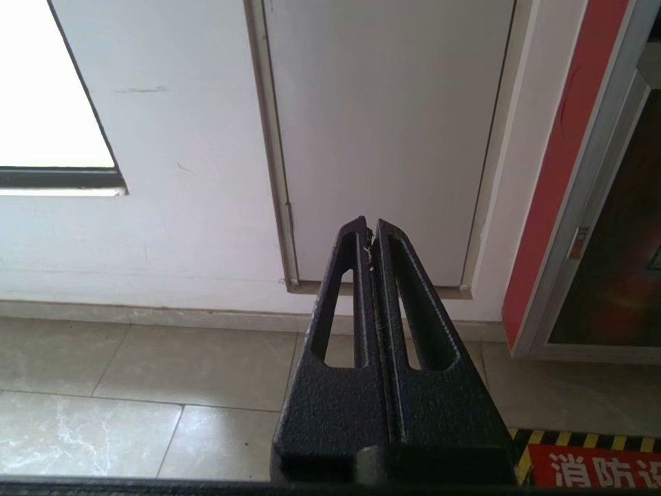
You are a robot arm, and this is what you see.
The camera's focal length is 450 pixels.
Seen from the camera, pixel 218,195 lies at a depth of 1.2m.
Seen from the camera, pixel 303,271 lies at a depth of 1.4m.
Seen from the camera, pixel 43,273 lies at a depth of 1.5m.
